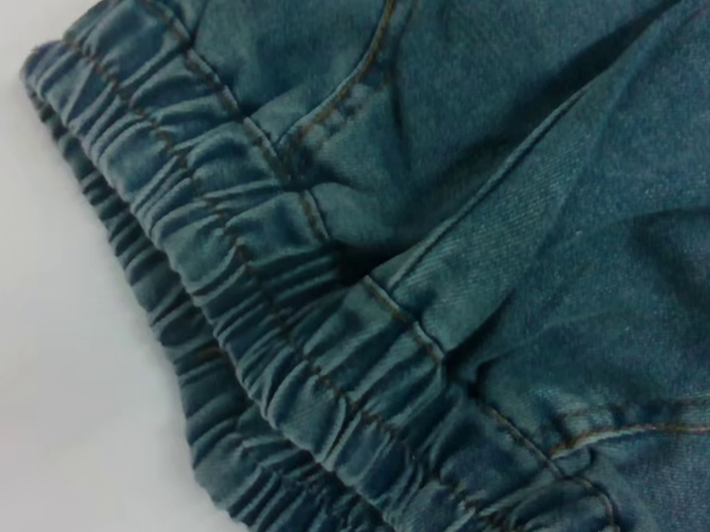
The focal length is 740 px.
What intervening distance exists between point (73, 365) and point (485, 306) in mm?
122

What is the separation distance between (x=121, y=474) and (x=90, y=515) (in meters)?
0.01

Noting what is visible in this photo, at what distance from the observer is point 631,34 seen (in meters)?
0.23

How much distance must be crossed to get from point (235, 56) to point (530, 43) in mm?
89

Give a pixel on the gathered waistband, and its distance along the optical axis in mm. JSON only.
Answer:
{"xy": [278, 376], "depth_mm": 203}

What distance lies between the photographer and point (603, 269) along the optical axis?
0.22m

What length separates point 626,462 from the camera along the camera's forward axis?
0.21m

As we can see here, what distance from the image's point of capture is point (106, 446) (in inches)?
8.56

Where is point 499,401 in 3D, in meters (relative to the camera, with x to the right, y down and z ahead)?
(0.041, 0.039, 0.214)

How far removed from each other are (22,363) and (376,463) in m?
0.11

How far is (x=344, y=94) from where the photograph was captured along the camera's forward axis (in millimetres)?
226

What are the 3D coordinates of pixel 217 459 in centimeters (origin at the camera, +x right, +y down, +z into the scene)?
(-4.0, 5.6, 21.3)

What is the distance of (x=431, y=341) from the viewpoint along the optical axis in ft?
0.67

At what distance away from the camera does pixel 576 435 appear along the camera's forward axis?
21.0 centimetres

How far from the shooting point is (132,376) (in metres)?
0.22
